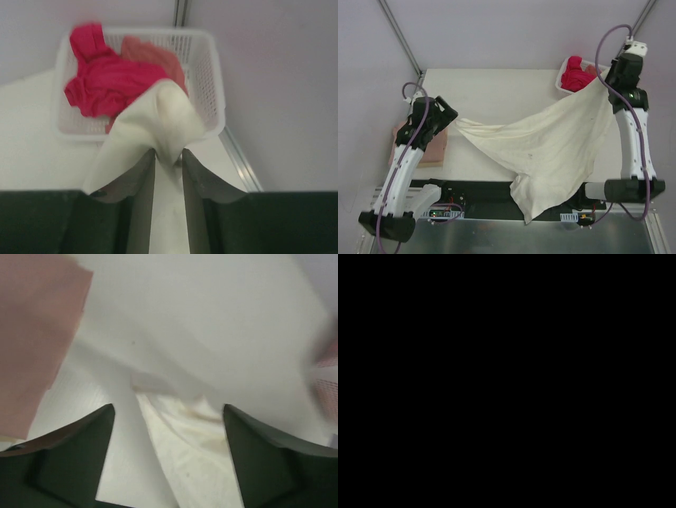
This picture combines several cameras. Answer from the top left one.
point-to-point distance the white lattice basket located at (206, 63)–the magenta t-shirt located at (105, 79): 9in
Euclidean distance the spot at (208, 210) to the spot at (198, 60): 21in
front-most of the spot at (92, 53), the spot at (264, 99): The spot at (264, 99)
